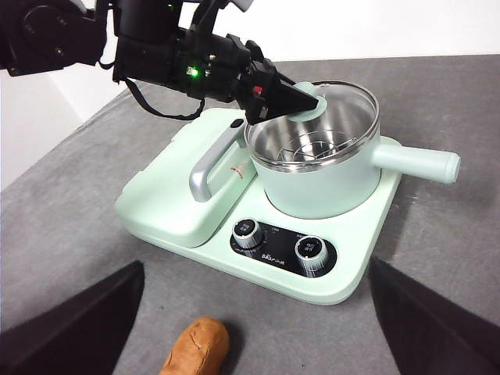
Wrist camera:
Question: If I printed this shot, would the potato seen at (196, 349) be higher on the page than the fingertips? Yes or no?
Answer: No.

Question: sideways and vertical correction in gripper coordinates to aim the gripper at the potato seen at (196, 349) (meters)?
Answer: The in-plane displacement from the gripper axis to the potato seen at (196, 349) amounts to 0.061 meters left and 0.212 meters down.

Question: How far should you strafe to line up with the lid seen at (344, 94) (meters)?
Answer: About 0.105 meters right.

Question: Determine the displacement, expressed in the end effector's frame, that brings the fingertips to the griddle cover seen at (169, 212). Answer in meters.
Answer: Move the gripper 0.114 meters left, 0.126 meters down and 0.314 meters forward.

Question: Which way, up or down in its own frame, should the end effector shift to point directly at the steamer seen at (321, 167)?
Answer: To aim directly at the steamer seen at (321, 167), the end effector must shift, in its own frame, down.

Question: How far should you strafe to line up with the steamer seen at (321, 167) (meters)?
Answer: About 0.067 meters right.

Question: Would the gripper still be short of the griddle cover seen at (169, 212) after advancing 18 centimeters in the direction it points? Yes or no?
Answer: Yes

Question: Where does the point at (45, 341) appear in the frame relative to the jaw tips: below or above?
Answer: The point at (45, 341) appears below the jaw tips in the frame.

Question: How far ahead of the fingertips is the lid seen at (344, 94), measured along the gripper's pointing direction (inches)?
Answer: Something like 13.0 inches.

